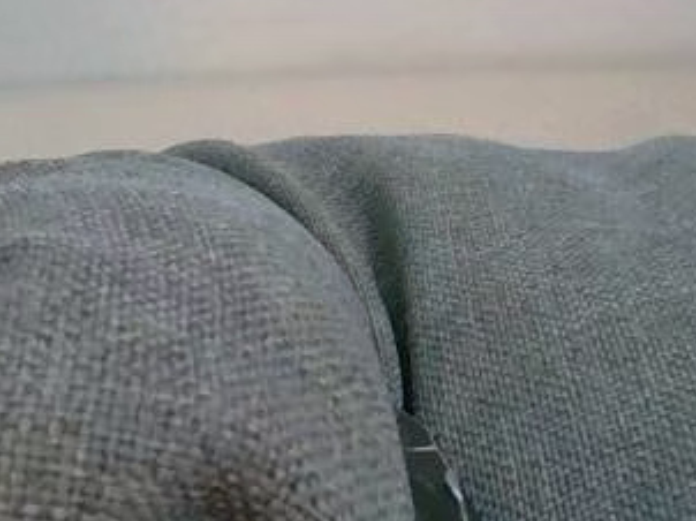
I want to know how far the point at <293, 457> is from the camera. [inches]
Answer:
2.4 in
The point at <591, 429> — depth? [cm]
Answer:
9.3 cm
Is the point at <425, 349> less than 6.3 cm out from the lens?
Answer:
no
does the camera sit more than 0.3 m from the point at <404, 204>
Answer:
no
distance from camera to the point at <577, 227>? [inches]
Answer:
4.8 in
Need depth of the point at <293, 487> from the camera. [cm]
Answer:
5.9 cm
